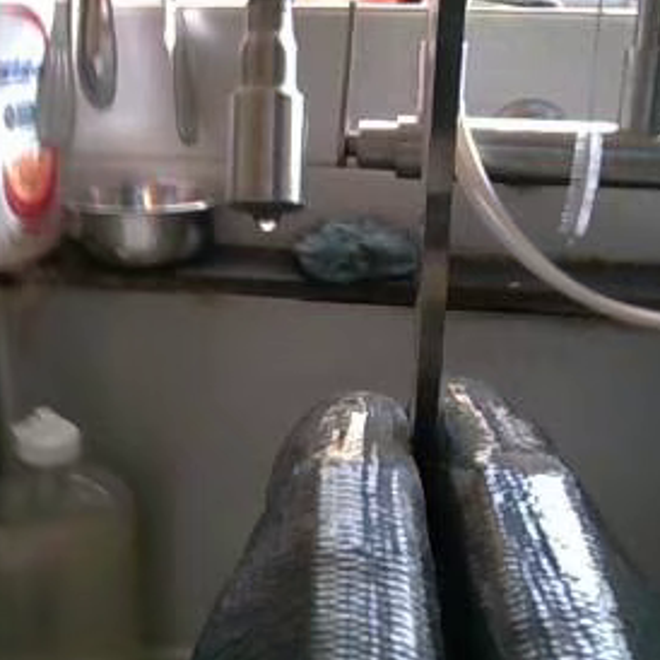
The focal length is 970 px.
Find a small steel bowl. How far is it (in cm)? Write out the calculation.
Pixel: (128, 225)
Opposite edges: (72, 230), (211, 220)
Apparent size = √((211 − 72)² + (230 − 220)²) = 139 px
Real size ≈ 7.3 cm
Distance from the camera = focal length × real size / apparent size = 970 × 7.3 / 139 = 50.9 cm
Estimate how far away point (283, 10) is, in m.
0.28
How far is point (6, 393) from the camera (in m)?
0.50
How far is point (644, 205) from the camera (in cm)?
48.3
